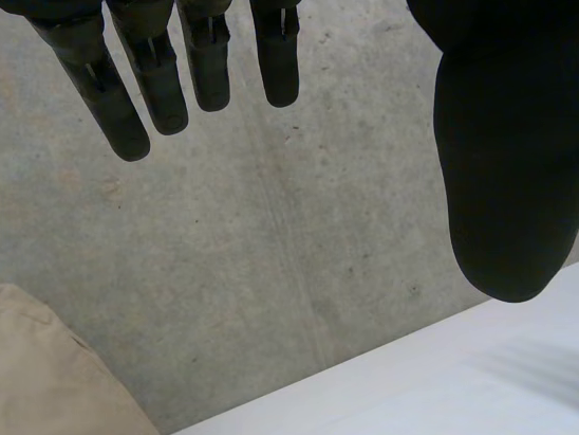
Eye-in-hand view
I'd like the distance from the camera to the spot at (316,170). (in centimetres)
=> 74.8 cm
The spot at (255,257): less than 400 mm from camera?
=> No
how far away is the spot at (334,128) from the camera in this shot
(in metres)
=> 0.761 m
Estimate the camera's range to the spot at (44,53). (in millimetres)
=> 641 mm
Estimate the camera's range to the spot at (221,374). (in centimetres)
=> 68.4 cm
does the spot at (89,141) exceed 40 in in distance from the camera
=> No
